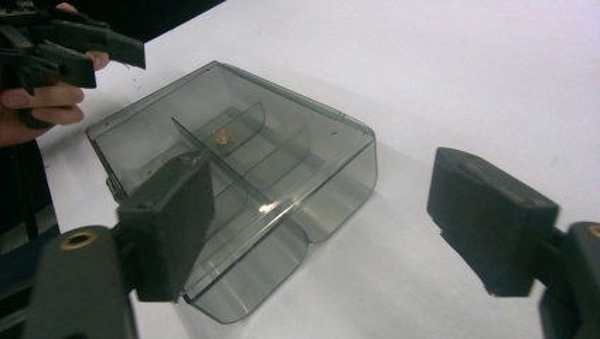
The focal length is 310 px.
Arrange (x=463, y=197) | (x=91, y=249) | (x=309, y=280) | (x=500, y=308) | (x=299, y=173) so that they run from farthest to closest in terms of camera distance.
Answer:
(x=299, y=173) → (x=309, y=280) → (x=500, y=308) → (x=463, y=197) → (x=91, y=249)

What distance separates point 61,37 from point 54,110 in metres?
0.068

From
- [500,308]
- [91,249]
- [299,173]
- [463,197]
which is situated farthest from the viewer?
[299,173]

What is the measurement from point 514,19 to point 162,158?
35.5 cm

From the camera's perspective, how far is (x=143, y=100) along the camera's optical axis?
251mm

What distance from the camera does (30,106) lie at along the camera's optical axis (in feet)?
0.911

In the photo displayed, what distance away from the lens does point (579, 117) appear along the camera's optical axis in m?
0.197

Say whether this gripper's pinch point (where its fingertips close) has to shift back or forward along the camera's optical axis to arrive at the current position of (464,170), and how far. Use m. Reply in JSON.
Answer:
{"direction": "back", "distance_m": 0.028}

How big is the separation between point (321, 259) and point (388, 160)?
8.4 cm

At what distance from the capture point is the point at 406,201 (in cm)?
18.6

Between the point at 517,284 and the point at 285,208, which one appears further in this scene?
the point at 285,208

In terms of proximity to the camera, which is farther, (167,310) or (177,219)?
(167,310)

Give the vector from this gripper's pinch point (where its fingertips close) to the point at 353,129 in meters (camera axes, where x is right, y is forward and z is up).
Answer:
(0.021, 0.061, 0.029)

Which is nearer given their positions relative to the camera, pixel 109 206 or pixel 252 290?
pixel 252 290

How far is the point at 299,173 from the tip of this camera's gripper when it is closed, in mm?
109

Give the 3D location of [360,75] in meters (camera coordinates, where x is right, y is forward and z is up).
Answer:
(0.057, 0.291, 0.089)

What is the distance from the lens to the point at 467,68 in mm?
259

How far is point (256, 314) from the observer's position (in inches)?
6.35

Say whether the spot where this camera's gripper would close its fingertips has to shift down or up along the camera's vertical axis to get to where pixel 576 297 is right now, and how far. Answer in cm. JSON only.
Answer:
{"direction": "down", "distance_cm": 1.8}

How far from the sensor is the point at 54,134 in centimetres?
36.7

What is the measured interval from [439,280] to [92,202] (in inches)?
10.60

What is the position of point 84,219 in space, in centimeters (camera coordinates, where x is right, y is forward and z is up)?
(-17.5, 24.8, -4.1)

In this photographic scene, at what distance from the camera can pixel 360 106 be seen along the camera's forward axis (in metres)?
0.259

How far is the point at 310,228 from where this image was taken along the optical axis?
0.560ft

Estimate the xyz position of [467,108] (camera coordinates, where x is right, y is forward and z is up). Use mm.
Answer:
(125, 227, 45)

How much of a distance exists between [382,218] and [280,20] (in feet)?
1.160

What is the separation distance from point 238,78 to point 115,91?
24.7 cm
